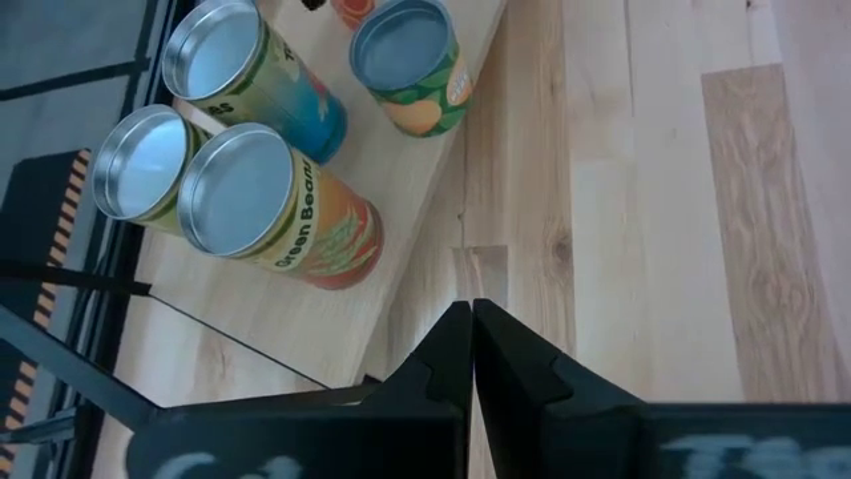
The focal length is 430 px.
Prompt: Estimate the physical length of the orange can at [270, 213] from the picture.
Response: About 4.4 inches.

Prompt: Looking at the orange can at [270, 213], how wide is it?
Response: The orange can at [270, 213]: about 2.3 inches.

